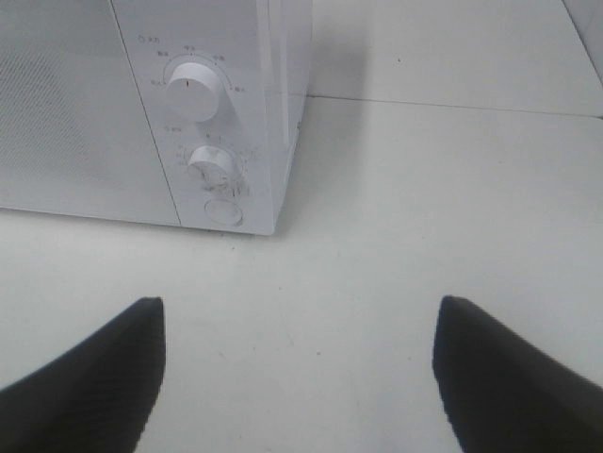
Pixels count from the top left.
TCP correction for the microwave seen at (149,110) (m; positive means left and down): (0.109, -0.014)
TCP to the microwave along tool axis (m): 0.259
